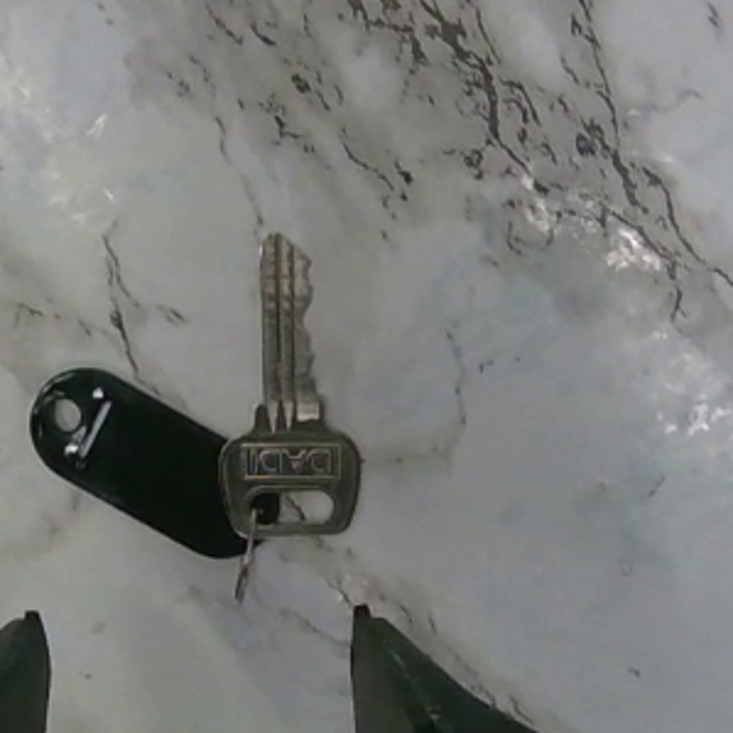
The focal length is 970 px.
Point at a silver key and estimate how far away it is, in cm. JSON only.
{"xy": [292, 454], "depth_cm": 17.1}
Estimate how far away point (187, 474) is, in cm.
17.5
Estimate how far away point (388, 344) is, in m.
0.163
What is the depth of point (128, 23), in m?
0.152
